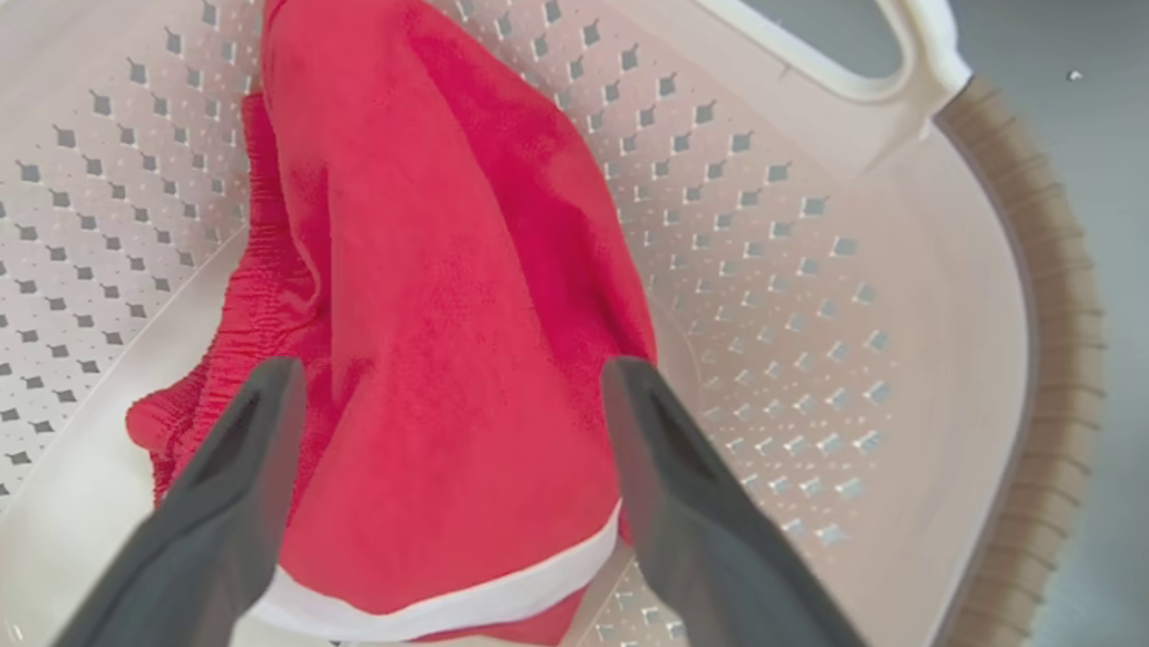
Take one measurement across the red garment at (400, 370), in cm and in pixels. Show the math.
Real size ~ 14.9 cm
Edge pixels: (328, 595), (501, 63)
Size in pixels = sqrt((501 - 328)**2 + (595 - 63)**2) = 559 px
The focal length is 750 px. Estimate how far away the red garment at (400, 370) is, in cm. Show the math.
Distance from the camera = focal length * real size / size in pixels = 750 * 14.9 / 559 = 20.0 cm
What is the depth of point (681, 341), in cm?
26.8
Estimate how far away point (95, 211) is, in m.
0.25
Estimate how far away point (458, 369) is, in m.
0.18
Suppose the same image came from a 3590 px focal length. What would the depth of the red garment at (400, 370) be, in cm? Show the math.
Distance from the camera = focal length * real size / size in pixels = 3590 * 14.9 / 559 = 95.7 cm
